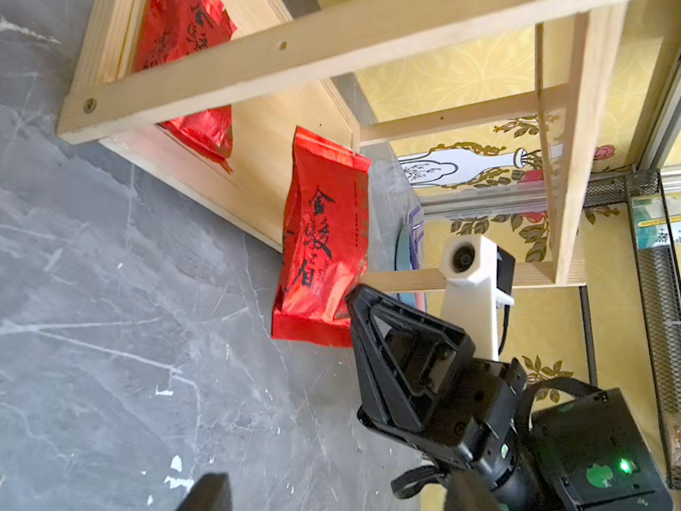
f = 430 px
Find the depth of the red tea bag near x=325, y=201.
236 mm

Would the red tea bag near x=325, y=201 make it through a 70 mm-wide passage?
yes

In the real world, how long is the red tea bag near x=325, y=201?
106 mm

